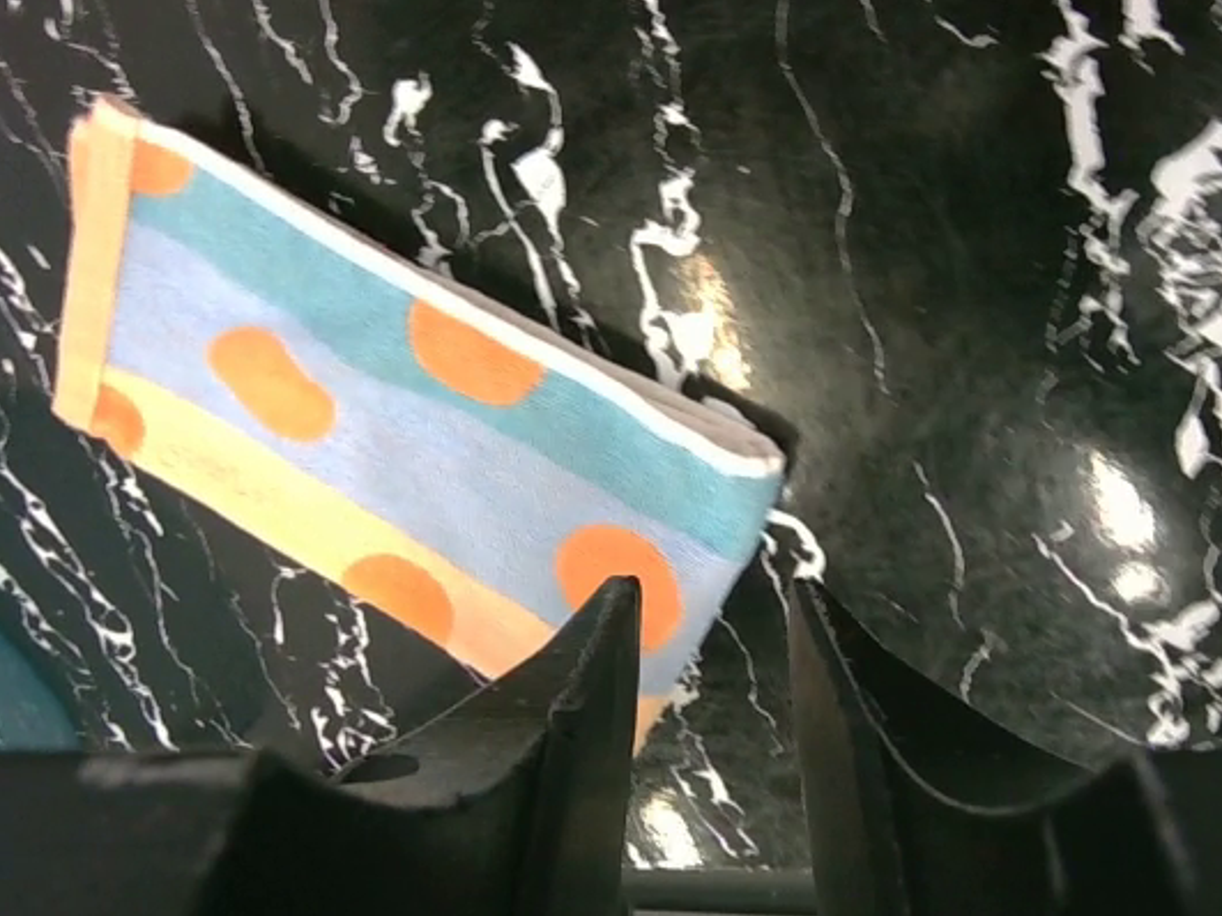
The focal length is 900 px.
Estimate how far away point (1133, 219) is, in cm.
21.5
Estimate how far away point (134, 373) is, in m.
0.316
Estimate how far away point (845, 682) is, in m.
0.099
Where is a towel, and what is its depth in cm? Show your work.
Pixel: (408, 438)
Opposite edges: (70, 269), (721, 604)
Span in pixels = √((721 − 70)² + (604 − 269)²) = 732 px
True span ≈ 24.9 cm
Distance = focal length × true span ÷ span in pixels = 900 × 24.9 ÷ 732 = 30.6 cm
